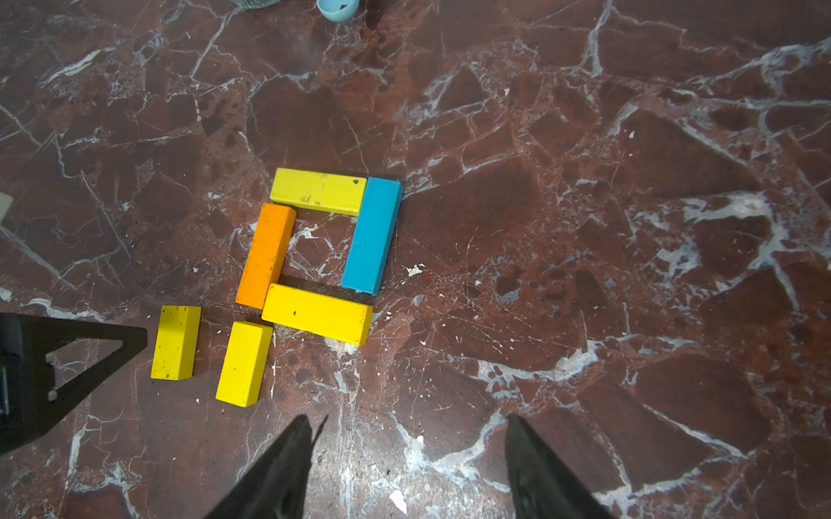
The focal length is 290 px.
1. Where does the blue bar seen at (382, 195) sit, left or right, with respect to the gripper? Reply in plain English.
The blue bar seen at (382, 195) lies to the gripper's left.
2. What distance is the orange bar seen at (266, 254) from the robot's fingertips in cm? Reply in plain English.
The orange bar seen at (266, 254) lies roughly 21.2 centimeters from the fingertips.
3. If the end effector should aim straight at the top yellow bar seen at (321, 191), what in-plane move is needed in cm? Reply in plain English.
The planar move that aligns the end effector with the top yellow bar seen at (321, 191) is 7.6 centimeters to the left and 2.3 centimeters up.
4. Give the along-axis distance from the fingertip plane to the top yellow bar seen at (321, 191). Report lengths in cm. Reply in plain English.
To be level with the top yellow bar seen at (321, 191), the gripper must still advance 19.3 centimeters.
5. Given the gripper's current pointing direction, how far ahead of the fingertips is the blue bar seen at (382, 195) in cm? Reply in plain English.
The gripper's remaining advance to be level with the blue bar seen at (382, 195) is 18.0 centimeters.
6. From the hand camera, give the blue bar seen at (382, 195)'s vertical offset from the gripper centerline. Report lengths in cm. Reply in plain English.
From the hand camera's perspective, the blue bar seen at (382, 195) is offset from the gripper centerline by 2.3 centimeters up.
